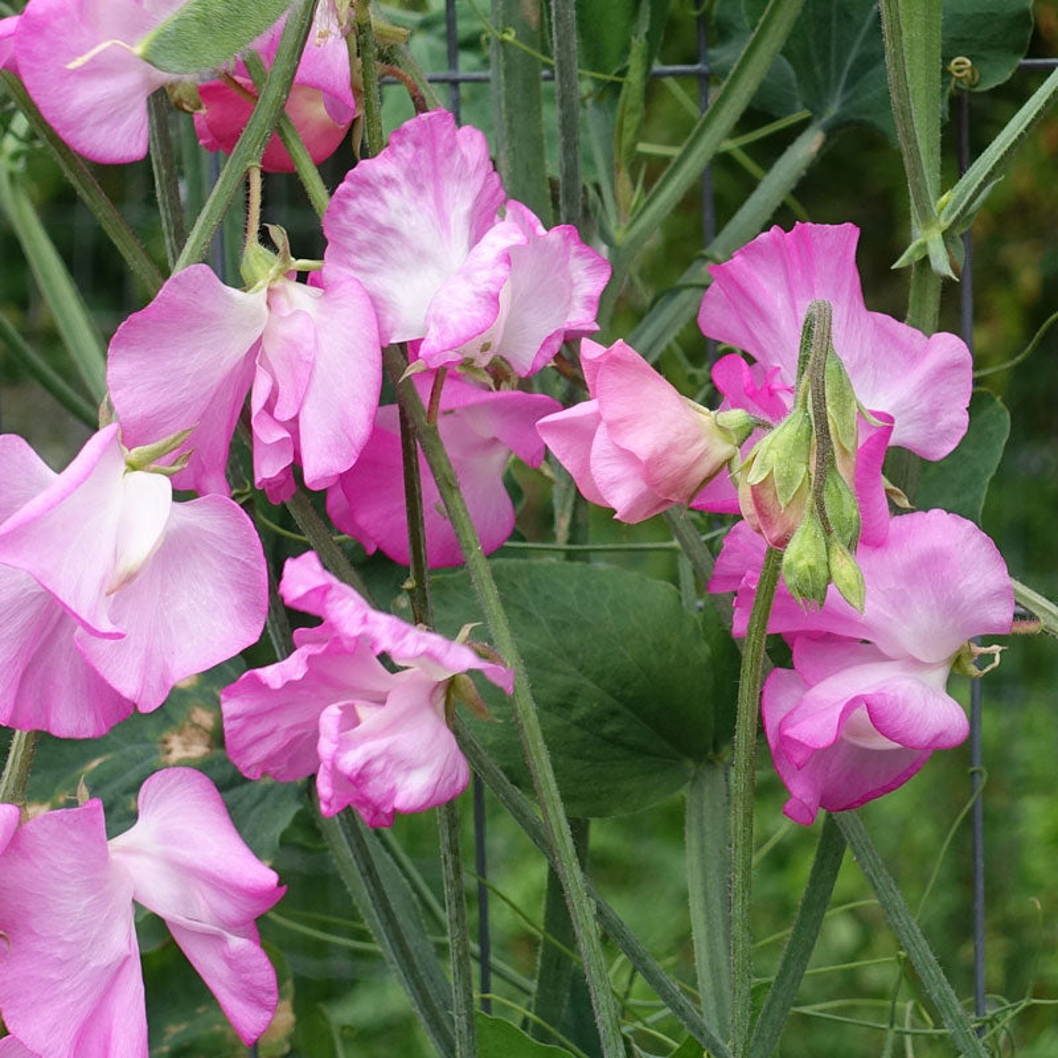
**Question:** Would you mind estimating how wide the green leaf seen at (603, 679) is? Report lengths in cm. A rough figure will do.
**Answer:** 5 cm

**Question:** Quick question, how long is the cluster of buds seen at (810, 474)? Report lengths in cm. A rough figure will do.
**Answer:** 5 cm

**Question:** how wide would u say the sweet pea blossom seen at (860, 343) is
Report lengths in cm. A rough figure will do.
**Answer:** 5 cm

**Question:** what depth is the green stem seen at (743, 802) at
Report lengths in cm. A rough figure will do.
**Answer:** 39 cm

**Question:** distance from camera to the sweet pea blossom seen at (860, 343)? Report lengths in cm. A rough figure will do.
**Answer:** 43 cm

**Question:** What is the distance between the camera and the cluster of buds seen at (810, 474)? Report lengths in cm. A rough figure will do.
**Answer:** 37 cm

